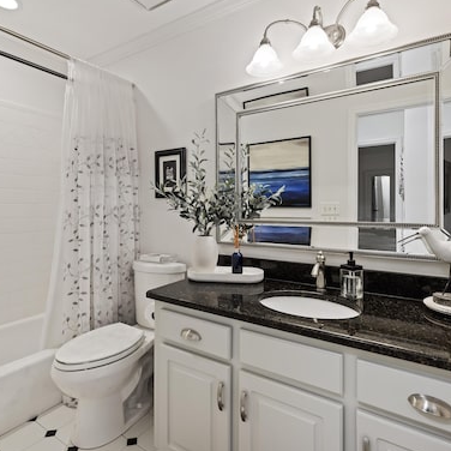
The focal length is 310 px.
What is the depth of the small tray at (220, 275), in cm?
160.6
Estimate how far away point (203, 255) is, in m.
1.693
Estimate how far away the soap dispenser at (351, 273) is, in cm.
134.5
